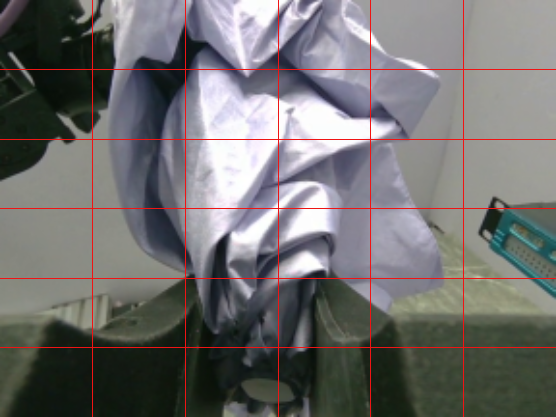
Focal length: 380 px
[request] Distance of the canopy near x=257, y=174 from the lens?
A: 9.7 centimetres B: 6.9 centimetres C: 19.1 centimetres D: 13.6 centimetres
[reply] A: 9.7 centimetres
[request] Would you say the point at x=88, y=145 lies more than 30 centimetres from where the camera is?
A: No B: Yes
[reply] B: Yes
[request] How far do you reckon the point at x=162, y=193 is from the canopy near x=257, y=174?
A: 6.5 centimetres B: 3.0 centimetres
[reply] B: 3.0 centimetres
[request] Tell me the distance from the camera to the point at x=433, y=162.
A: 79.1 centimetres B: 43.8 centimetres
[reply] A: 79.1 centimetres
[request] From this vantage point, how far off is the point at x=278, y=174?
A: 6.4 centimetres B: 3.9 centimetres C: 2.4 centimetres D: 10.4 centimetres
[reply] D: 10.4 centimetres
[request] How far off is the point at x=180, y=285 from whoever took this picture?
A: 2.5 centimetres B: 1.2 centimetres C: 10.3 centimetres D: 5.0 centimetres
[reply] C: 10.3 centimetres
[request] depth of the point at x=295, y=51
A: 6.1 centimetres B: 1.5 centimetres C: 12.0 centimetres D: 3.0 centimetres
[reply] C: 12.0 centimetres
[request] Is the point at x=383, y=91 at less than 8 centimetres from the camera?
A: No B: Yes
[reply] A: No
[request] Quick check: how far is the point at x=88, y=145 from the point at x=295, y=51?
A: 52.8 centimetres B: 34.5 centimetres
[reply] A: 52.8 centimetres
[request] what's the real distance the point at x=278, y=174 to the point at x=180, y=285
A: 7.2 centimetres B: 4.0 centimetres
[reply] B: 4.0 centimetres
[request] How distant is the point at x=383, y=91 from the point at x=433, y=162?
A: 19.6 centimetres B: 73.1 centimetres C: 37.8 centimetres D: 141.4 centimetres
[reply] B: 73.1 centimetres
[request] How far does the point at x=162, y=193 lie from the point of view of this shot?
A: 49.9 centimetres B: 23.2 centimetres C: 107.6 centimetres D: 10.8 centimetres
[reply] D: 10.8 centimetres
